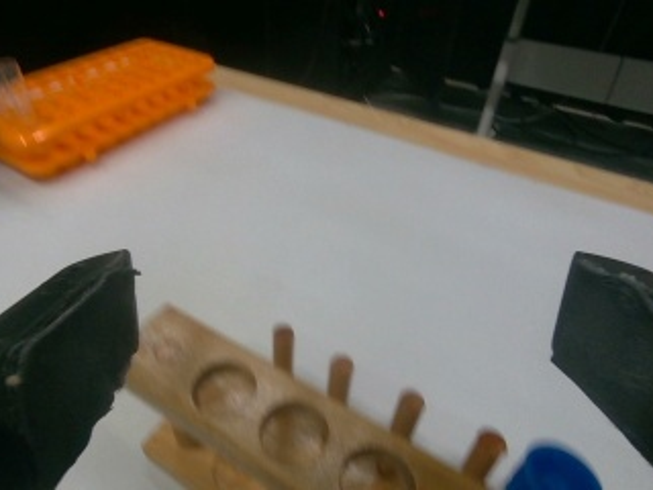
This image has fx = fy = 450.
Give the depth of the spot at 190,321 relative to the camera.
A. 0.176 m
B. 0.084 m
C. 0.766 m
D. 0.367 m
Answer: A.
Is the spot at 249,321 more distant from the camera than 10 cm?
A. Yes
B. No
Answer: A.
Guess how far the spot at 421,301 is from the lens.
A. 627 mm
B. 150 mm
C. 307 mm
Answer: C.
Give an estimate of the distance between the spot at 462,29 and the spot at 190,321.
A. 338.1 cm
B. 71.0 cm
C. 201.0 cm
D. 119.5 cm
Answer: C.
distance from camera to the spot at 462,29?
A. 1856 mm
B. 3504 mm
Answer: A.
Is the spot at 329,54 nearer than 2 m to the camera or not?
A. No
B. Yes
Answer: B.
